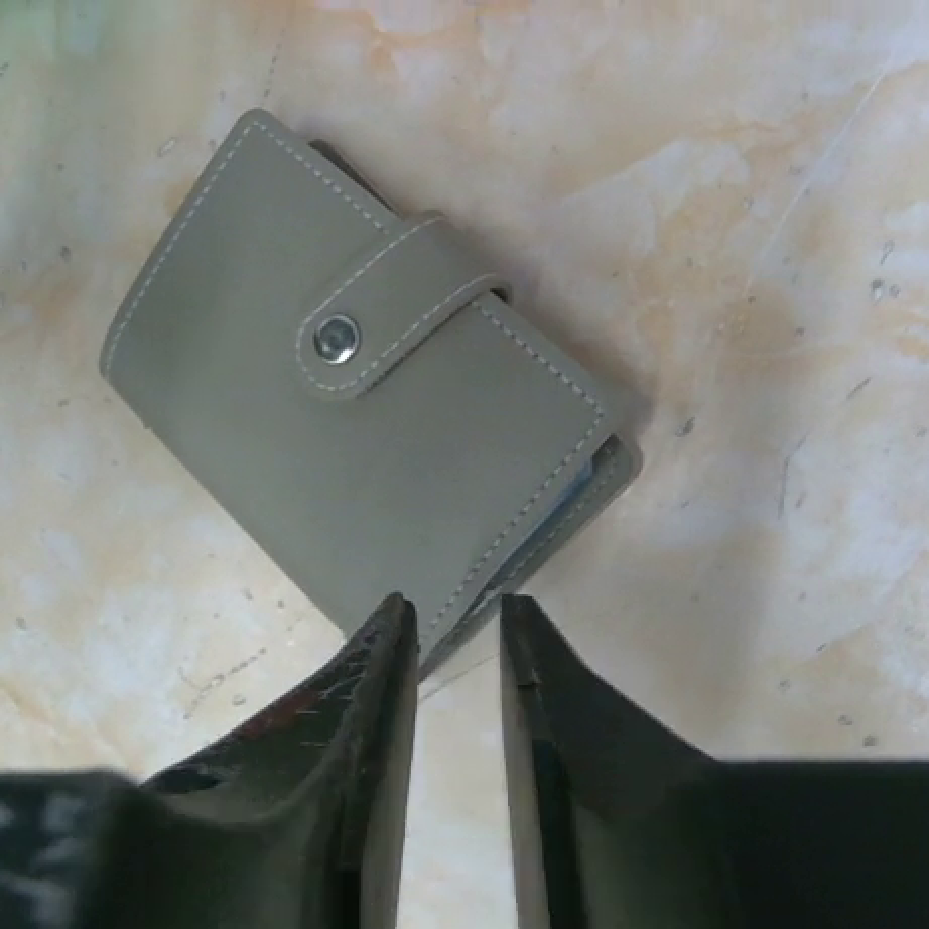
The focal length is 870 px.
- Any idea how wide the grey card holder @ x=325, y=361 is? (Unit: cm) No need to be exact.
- about 11 cm
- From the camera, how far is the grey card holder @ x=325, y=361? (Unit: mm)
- about 171 mm
